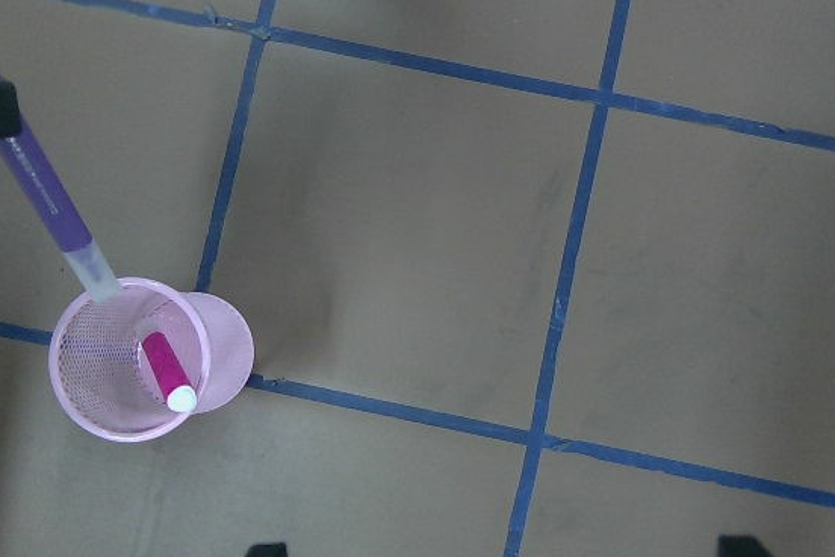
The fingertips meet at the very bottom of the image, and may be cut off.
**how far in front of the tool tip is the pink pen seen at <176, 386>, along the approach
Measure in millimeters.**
214 mm

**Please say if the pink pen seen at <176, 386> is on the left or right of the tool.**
left

